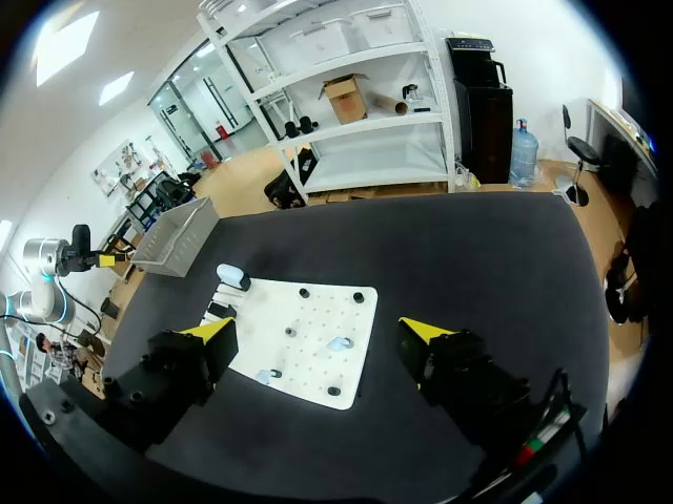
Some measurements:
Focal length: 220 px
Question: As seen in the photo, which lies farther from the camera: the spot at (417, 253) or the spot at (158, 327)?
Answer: the spot at (158, 327)

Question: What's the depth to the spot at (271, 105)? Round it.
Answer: around 2.7 m

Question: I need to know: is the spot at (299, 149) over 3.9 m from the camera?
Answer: no

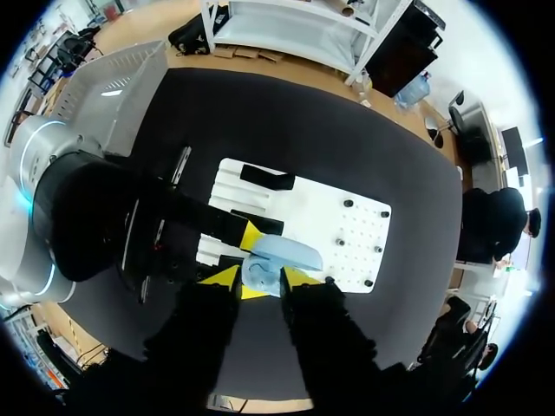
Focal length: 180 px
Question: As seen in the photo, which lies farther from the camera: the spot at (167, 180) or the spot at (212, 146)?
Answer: the spot at (212, 146)

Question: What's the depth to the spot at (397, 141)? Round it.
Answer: around 0.3 m

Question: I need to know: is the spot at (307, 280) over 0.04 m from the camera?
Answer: yes

